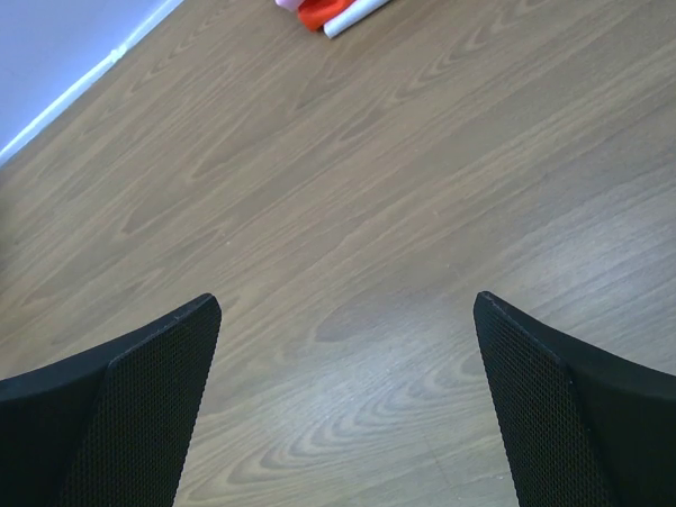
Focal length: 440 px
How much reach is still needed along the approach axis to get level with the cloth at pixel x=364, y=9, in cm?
32.3 centimetres more.

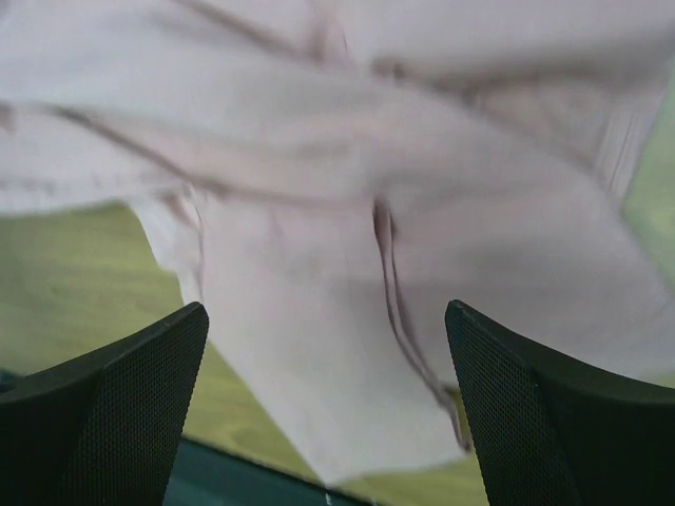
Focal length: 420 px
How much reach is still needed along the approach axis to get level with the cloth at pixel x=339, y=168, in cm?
9.6 centimetres more.

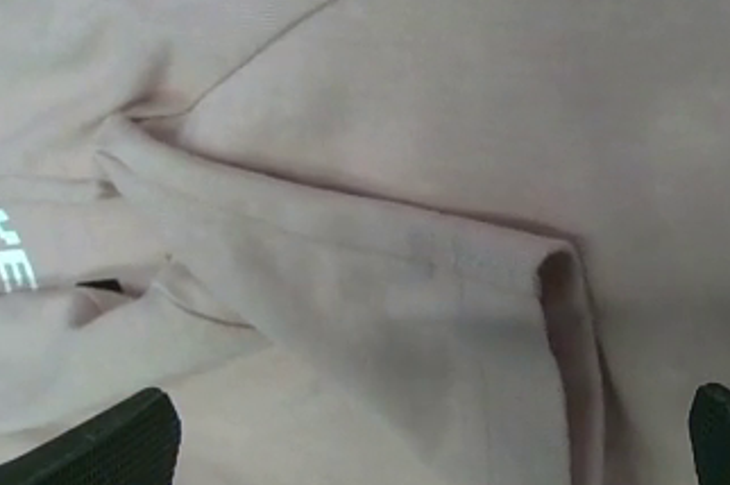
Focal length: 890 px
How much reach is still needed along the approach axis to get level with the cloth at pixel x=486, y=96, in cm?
6.0 centimetres more.

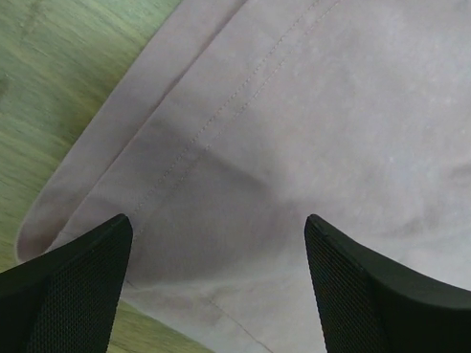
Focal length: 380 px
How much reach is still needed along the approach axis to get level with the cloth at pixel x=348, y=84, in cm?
5.5 centimetres more.

